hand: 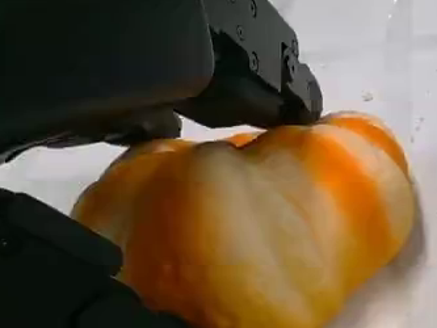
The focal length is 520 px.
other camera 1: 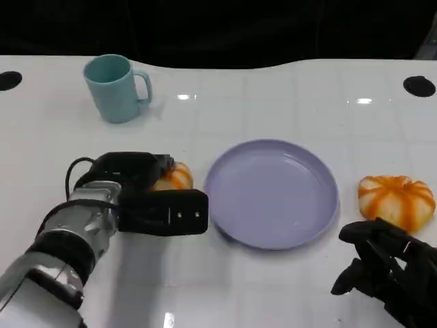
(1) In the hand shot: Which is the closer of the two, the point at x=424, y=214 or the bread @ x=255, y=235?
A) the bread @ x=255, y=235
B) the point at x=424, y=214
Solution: A) the bread @ x=255, y=235
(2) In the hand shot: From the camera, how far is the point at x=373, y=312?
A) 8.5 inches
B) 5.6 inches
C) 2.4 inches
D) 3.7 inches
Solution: B) 5.6 inches
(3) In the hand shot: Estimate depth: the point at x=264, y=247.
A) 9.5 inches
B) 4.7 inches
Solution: B) 4.7 inches
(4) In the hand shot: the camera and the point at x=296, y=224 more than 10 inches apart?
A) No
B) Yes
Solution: A) No
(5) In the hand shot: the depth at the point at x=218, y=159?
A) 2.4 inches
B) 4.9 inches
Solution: B) 4.9 inches
